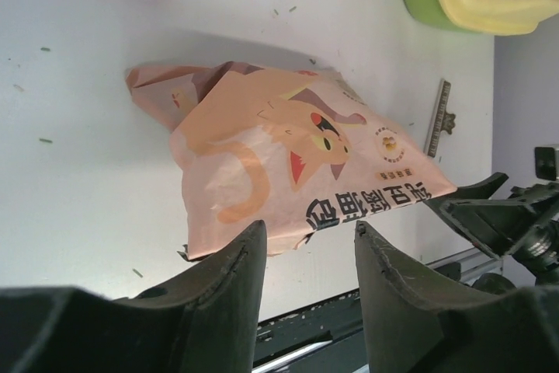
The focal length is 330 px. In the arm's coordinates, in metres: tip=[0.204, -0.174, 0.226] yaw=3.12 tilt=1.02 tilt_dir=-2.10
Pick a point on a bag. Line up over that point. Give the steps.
Bag: at (292, 158)
Spot straight below the gripper: (229, 211)
Gap right in the picture ≈ 0.054 m
Gap up in the picture ≈ 0.035 m
Picture right, in the arm's axes = (cos(yaw), sin(yaw)) = (cos(3.12), sin(3.12)) = (-1.000, 0.022)
Picture up, in the arm's axes = (-sin(yaw), cos(yaw)) = (-0.022, -1.000)
Move = gap right × picture right + gap up × picture up = 0.054 × (-1.000, 0.022) + 0.035 × (-0.022, -1.000) = (-0.055, -0.034) m
Goal = tip + move = (0.204, -0.174) + (-0.055, -0.034) = (0.149, -0.208) m
Distance to move = √((-0.055)² + (-0.034)²) = 0.065 m
Lined up before moving (within 0.02 m)? 0.065 ≥ 0.02, so no
